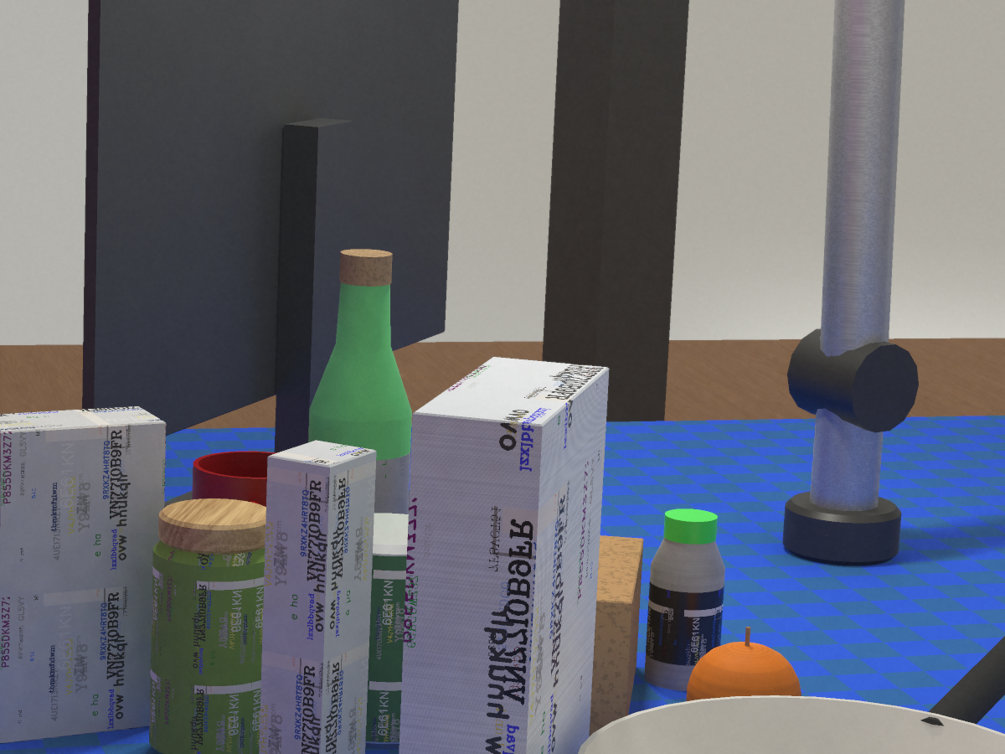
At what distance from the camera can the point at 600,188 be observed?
419.6 cm

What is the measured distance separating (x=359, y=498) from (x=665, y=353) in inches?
118.79

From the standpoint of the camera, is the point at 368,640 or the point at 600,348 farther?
the point at 600,348

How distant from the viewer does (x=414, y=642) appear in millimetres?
1191

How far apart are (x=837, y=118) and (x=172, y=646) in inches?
25.51

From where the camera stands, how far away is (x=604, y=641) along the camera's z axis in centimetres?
139.6

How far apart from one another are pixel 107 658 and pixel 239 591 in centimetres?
10.3

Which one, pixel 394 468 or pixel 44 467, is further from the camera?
pixel 394 468

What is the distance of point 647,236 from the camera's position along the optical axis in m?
4.214

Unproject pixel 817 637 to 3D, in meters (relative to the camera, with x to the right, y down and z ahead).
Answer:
(0.193, 0.159, 1.614)

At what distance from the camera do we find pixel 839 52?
173.6 centimetres

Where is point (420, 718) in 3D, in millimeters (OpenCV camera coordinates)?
(-37, 155, 1197)

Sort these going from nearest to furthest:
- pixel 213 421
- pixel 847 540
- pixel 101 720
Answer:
pixel 101 720, pixel 847 540, pixel 213 421

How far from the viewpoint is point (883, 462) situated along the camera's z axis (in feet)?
6.901

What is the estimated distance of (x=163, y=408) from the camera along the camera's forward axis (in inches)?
64.18

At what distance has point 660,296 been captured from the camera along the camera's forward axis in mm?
4240

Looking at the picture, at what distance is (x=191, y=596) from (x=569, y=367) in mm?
220
